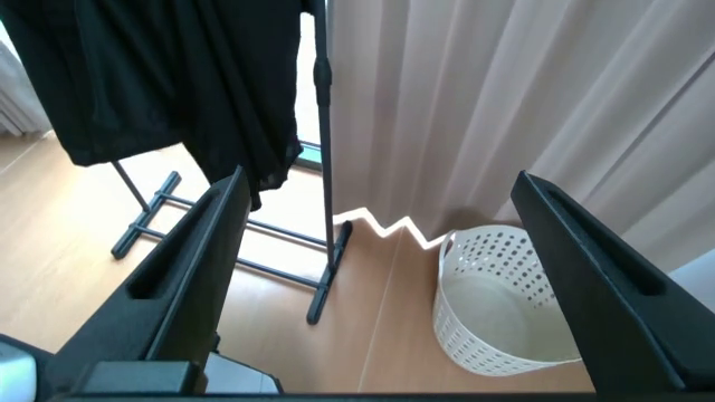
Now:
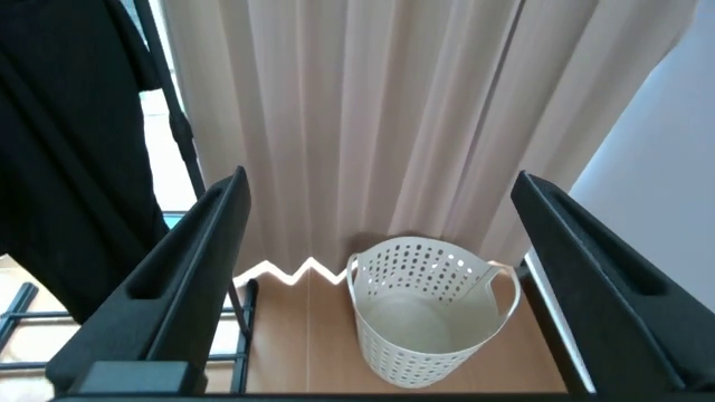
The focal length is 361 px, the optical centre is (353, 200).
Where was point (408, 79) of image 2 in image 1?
[574, 59]
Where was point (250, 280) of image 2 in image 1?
[346, 222]
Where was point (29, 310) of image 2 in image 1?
[173, 194]
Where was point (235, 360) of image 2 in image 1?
[317, 288]
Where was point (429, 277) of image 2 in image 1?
[524, 273]
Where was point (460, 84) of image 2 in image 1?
[641, 76]
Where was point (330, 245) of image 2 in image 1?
[430, 210]
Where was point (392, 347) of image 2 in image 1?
[465, 332]
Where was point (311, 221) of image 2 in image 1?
[418, 183]
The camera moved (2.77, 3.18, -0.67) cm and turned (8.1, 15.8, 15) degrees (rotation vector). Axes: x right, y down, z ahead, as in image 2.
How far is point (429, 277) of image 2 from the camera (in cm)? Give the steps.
Match in image 1: (524, 273)
Lens distortion: small
Without the rotation = (524, 273) rotated by (-8.1, -15.8, -15) degrees = (436, 286)
Shift in y = 286 - 277 = 9 px, too small to triangulate
Depth by eye ≈ 126.0 cm
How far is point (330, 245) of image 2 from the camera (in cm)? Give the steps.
Match in image 1: (430, 210)
Lens distortion: small
Without the rotation = (430, 210) rotated by (-8.1, -15.8, -15) degrees = (337, 253)
Shift in y = 253 - 245 = 8 px, too small to triangulate
Depth by eye ≈ 125.6 cm
